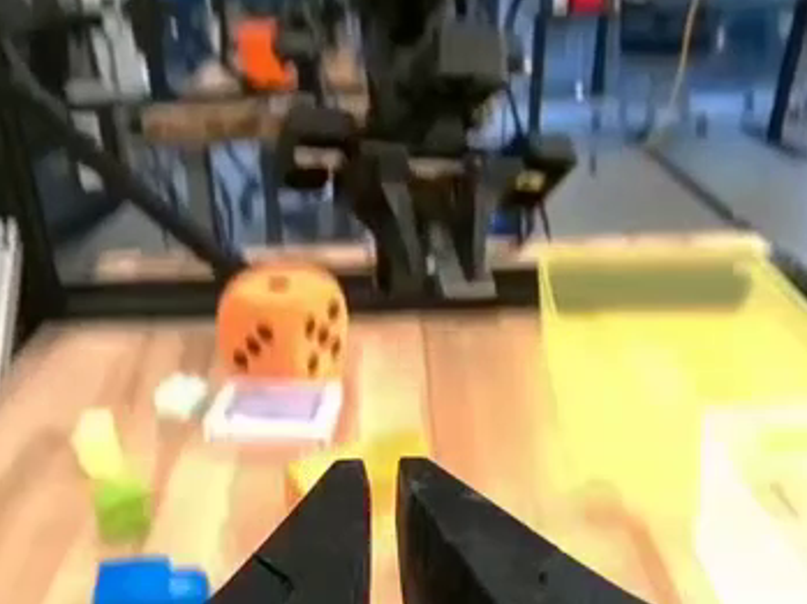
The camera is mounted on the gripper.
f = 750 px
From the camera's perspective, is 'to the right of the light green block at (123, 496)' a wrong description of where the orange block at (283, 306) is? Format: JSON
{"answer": "no"}
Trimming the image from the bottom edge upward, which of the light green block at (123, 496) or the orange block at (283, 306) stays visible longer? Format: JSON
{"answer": "the orange block"}
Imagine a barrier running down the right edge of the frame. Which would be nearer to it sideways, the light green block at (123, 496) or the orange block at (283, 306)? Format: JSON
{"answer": "the orange block"}
